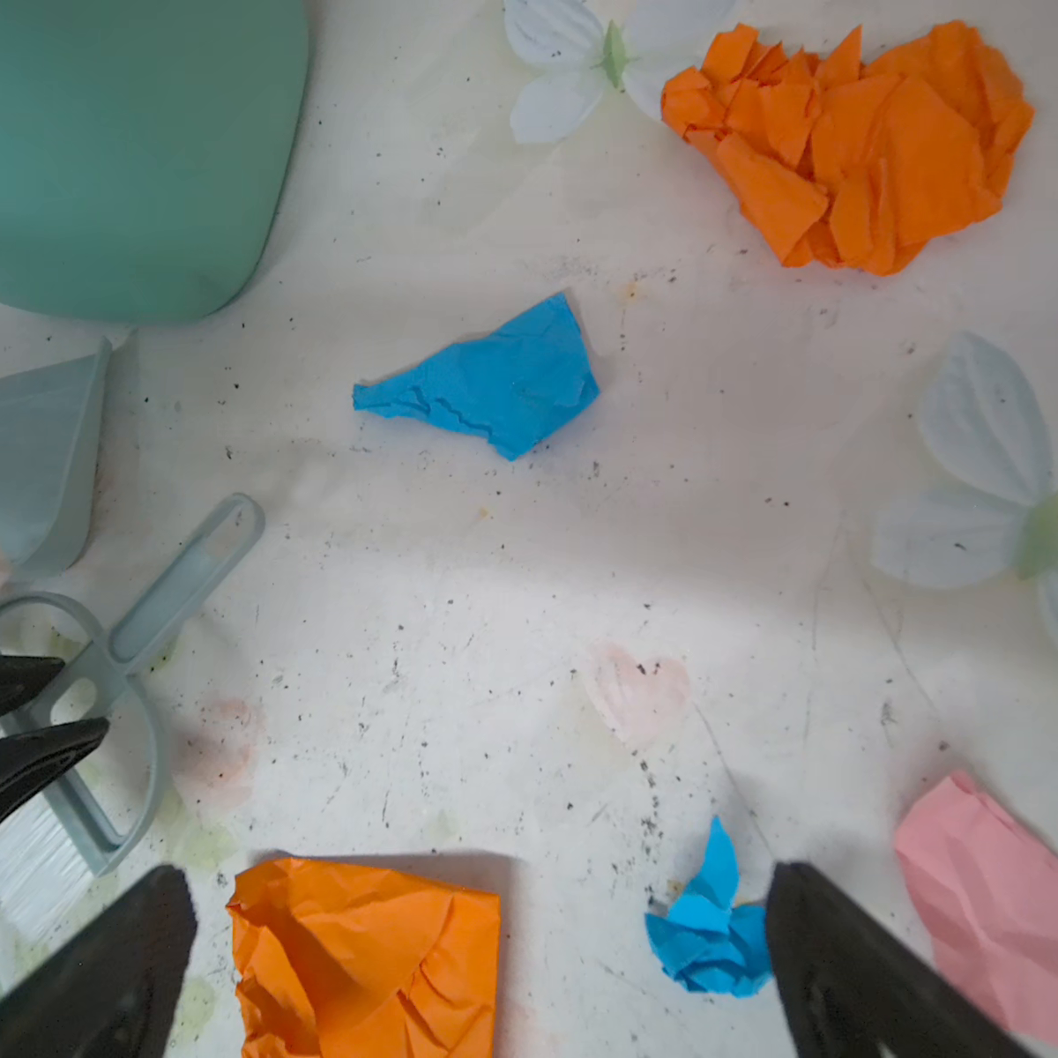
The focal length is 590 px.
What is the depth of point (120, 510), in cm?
28.7
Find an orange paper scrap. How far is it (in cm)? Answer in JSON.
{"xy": [363, 949], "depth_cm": 21.4}
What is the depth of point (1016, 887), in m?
0.176
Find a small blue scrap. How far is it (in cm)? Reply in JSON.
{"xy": [504, 387], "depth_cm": 23.6}
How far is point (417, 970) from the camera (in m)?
0.207
